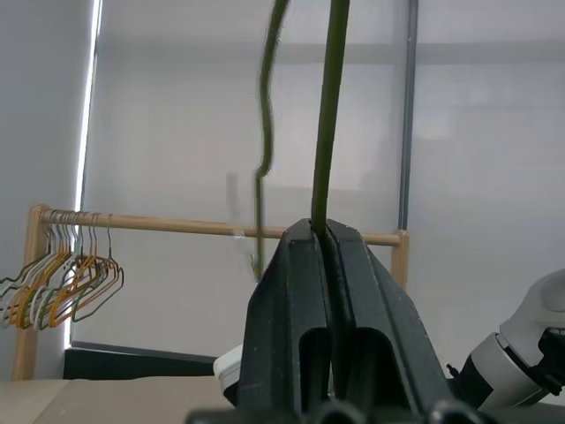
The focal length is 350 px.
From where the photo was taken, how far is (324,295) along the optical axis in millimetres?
66

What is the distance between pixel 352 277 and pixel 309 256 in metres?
0.010

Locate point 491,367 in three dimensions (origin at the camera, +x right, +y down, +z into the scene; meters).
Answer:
(0.189, 0.139, 0.309)

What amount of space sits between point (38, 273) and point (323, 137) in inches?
29.10

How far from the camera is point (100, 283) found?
0.757 metres

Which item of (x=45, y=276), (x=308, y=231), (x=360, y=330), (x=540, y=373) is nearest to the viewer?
(x=360, y=330)

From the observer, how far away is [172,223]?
76.1 cm

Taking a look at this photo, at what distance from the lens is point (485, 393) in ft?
1.014

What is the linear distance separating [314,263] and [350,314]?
0.013 metres

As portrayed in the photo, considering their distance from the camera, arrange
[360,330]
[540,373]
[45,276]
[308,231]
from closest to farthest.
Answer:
[360,330], [308,231], [540,373], [45,276]

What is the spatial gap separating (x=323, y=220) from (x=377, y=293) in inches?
1.03

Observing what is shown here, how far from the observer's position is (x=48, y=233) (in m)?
0.698

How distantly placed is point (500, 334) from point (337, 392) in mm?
324

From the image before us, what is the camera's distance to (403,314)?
0.067m

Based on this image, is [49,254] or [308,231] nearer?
[308,231]

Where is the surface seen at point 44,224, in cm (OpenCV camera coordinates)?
(-47.9, 2.3, 69.5)

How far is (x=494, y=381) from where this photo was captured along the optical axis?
0.999 ft

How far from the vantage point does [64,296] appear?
0.617 meters

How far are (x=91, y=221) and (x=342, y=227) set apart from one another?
0.741 m

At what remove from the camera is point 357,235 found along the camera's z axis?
0.082 metres

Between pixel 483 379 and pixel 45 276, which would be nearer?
pixel 483 379

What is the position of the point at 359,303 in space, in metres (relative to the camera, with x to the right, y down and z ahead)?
(0.015, 0.017, 0.065)

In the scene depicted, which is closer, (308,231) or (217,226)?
(308,231)
